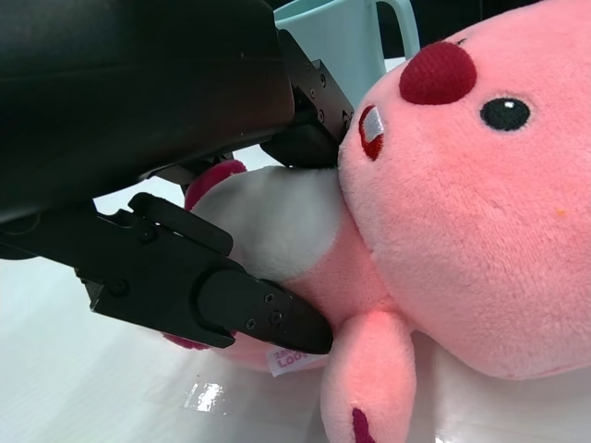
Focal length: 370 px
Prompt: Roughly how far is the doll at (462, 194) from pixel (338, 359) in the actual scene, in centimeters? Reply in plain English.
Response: Roughly 5.5 cm in a straight line.

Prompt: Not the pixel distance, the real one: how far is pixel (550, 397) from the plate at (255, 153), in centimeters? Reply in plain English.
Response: I can't see the plate here.

